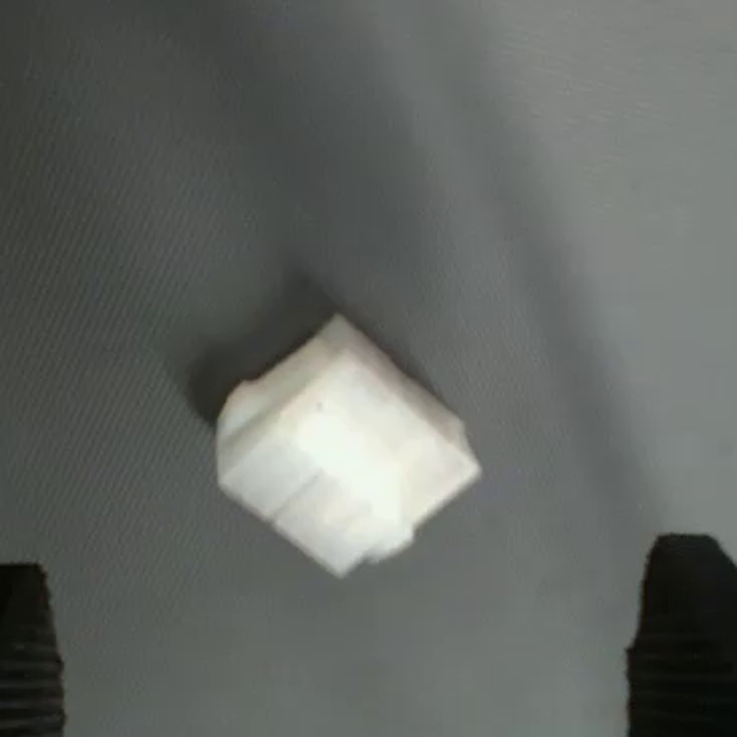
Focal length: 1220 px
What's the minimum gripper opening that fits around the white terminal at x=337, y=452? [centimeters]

It measures about 2.8 cm.

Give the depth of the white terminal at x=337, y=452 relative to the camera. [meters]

It's 0.149 m away.

